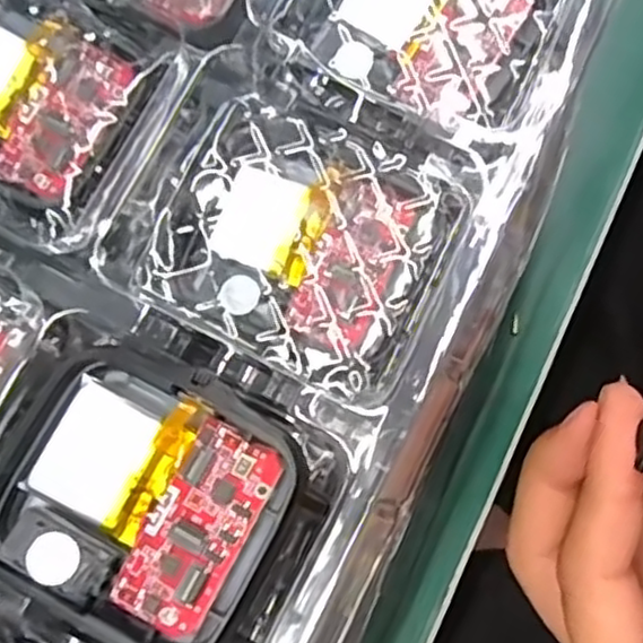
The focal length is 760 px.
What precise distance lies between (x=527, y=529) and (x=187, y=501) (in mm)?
120

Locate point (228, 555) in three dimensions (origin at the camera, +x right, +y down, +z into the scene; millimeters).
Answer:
(-13, 34, 115)

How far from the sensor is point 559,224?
0.733ft

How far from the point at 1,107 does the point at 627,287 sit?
0.487m

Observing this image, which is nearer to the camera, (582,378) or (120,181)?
(120,181)

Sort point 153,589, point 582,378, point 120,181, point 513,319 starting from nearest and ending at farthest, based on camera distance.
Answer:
point 153,589
point 120,181
point 513,319
point 582,378

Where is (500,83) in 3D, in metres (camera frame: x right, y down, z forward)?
(0.032, -0.042, 0.132)

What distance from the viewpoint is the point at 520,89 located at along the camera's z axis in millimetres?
132

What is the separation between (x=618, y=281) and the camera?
54.4 centimetres

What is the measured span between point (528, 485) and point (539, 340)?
4.4cm

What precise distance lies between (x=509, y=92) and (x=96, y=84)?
7.7 centimetres

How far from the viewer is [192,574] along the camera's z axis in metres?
0.115

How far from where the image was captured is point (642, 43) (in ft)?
0.773

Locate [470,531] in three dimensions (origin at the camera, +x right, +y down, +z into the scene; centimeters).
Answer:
(4.3, 6.0, 21.6)

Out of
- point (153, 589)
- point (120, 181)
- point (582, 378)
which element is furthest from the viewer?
point (582, 378)

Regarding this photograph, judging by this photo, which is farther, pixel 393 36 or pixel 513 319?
pixel 513 319

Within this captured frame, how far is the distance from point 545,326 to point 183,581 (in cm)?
14.4

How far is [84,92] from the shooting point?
14.8 centimetres

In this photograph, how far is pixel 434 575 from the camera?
21.3cm

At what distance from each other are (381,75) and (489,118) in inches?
0.94

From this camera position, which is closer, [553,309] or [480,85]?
[480,85]

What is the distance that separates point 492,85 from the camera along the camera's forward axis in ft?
0.434

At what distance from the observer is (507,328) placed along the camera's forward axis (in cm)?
22.2
